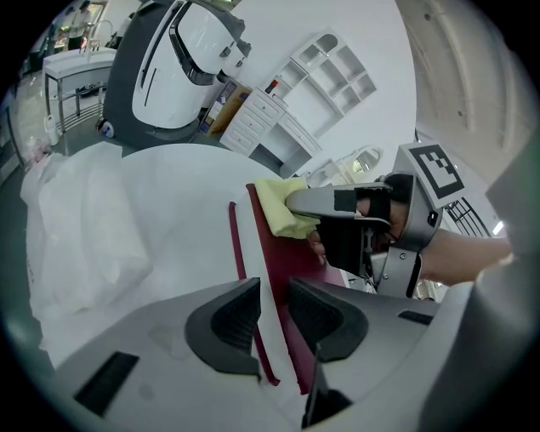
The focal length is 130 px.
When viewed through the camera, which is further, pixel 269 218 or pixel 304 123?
pixel 304 123

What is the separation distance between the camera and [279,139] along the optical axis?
1831mm

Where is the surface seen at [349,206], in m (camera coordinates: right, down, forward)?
(0.071, -0.009, 0.105)

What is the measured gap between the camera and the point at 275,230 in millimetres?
123

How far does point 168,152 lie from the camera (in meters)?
0.14

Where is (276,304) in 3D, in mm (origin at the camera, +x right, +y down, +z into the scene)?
(6, 76, 98)

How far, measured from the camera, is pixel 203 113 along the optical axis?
1075 mm

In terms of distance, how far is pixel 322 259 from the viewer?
0.551 ft

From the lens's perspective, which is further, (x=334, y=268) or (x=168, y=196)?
(x=334, y=268)

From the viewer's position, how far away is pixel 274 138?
1826 mm

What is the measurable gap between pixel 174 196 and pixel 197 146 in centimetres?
11.3

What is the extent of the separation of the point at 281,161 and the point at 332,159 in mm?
875

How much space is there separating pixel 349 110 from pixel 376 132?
0.67 metres

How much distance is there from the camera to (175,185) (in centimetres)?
13.1

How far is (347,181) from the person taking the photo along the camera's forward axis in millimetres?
1794

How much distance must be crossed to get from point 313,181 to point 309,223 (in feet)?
7.66

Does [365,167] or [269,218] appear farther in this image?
[365,167]

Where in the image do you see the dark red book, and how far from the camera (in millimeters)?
(290, 254), 135 millimeters
